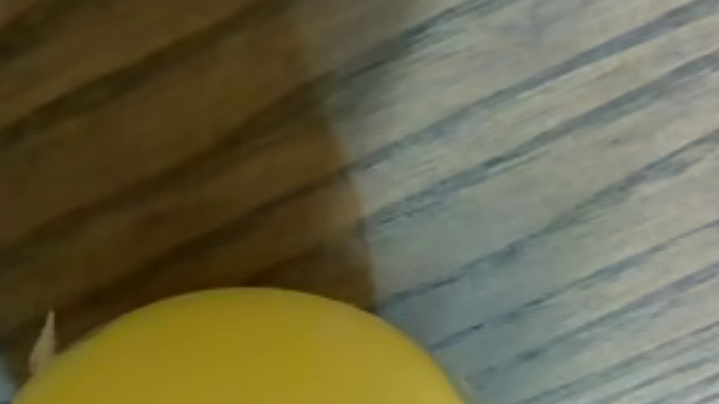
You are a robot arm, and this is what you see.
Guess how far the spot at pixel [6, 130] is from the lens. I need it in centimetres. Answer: Somewhere near 8.1 cm.
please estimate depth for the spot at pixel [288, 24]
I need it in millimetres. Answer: 84 mm.
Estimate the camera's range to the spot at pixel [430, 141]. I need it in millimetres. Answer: Depth: 95 mm.
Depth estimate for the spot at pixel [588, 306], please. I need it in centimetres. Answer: Roughly 11.3 cm from the viewpoint.
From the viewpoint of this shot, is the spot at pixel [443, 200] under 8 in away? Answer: Yes.
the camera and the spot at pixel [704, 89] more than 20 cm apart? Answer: No.
